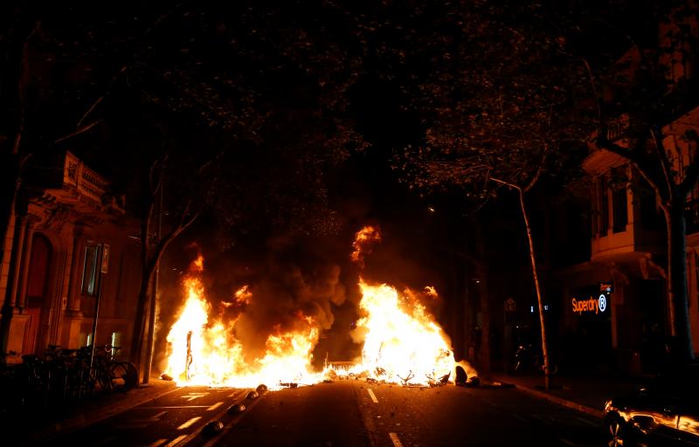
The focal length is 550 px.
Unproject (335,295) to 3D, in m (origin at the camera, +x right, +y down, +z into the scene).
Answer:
(-0.75, 3.73, 28.36)

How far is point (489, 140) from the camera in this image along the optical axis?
18.6 meters

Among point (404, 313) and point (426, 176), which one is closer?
point (426, 176)

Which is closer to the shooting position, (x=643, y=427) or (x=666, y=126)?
(x=643, y=427)

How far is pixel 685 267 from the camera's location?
13398 millimetres

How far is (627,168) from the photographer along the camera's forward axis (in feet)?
74.0

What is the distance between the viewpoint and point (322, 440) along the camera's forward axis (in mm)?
9992

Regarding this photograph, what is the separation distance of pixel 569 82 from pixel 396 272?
15806mm

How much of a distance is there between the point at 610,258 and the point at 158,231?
1869cm

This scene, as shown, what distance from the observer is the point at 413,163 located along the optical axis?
20.5 m

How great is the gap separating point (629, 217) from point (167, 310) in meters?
22.1

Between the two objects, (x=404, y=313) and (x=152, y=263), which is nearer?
(x=152, y=263)

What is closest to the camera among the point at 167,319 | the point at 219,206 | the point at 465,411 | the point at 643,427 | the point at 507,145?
the point at 643,427

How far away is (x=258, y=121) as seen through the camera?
17.8 metres

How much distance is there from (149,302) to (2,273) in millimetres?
5749

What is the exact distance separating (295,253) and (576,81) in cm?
1629

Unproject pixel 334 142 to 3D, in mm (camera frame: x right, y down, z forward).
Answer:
(-599, -3164, 21469)

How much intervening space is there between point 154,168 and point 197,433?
11832 millimetres

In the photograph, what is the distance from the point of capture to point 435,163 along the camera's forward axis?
2038 centimetres

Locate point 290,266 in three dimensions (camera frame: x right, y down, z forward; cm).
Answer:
(-284, 208, 2641)

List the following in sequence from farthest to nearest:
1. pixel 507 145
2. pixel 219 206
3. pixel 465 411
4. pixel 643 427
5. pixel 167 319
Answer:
pixel 167 319 > pixel 219 206 > pixel 507 145 > pixel 465 411 > pixel 643 427

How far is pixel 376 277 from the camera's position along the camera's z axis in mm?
28484

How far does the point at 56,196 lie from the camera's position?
1988 cm
